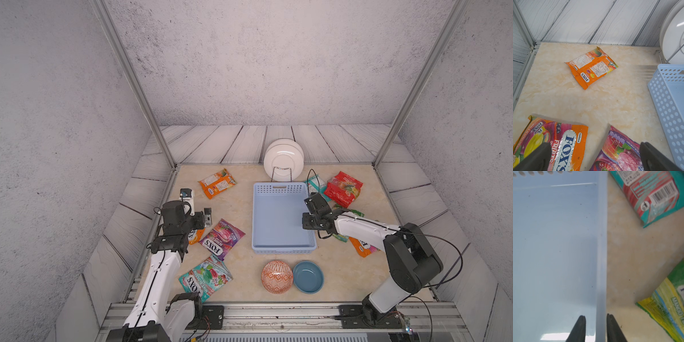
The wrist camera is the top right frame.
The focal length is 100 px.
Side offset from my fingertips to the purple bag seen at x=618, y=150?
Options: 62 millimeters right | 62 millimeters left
62 millimeters right
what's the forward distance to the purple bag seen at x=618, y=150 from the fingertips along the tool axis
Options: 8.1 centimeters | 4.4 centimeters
8.1 centimeters
